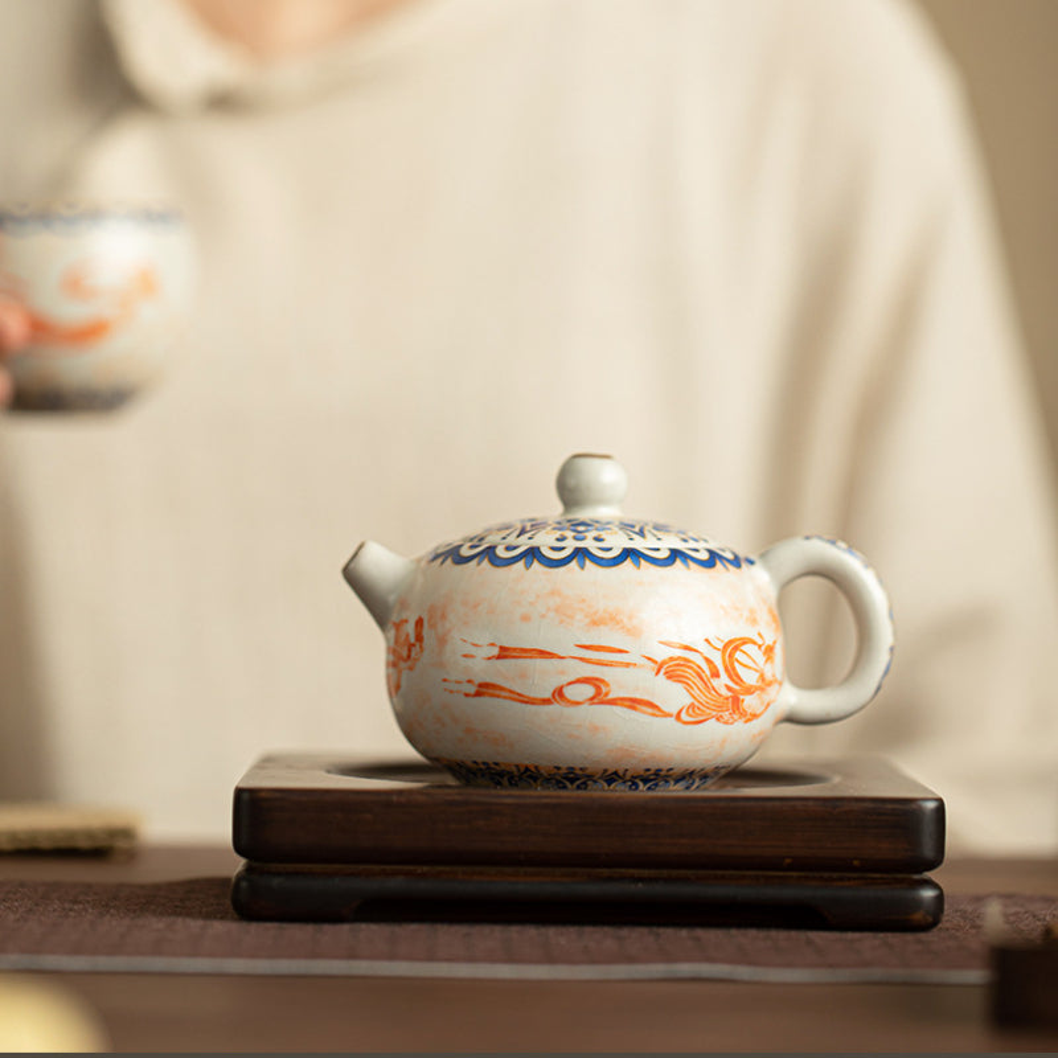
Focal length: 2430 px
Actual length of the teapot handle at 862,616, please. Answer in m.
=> It comes to about 0.048 metres.
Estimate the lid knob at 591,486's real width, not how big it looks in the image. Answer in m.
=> Looks like 0.019 metres.
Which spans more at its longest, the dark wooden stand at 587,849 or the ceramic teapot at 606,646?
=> The dark wooden stand, by longest dimension.
